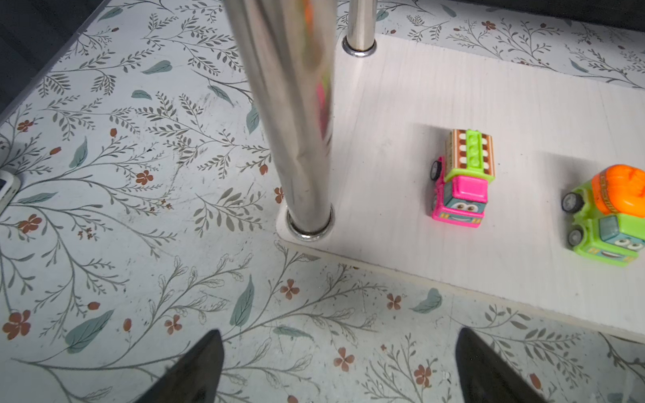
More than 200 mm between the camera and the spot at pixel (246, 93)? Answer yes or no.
Yes.
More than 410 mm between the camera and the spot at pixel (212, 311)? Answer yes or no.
No.
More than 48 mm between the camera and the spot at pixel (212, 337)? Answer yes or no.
Yes.
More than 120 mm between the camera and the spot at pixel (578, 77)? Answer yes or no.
Yes.
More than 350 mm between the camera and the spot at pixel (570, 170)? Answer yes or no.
No.
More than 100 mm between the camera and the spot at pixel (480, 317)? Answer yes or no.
Yes.
